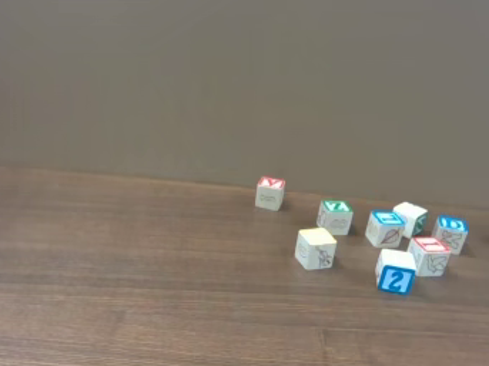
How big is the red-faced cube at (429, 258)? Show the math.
Physical size: about 3.9 cm
Opposite edges: (429, 237), (429, 275)
Size in the image = 275 - 237 = 38 px
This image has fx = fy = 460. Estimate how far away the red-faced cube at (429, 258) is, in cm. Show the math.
Distance = focal length * physical size / size in the image = 460 * 3.9 / 38 = 47.2 cm
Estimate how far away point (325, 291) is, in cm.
43.3
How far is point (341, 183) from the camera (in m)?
0.625
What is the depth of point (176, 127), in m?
0.590
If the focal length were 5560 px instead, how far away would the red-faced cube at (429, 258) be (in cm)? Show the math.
Distance = focal length * physical size / size in the image = 5560 * 3.9 / 38 = 570.6 cm
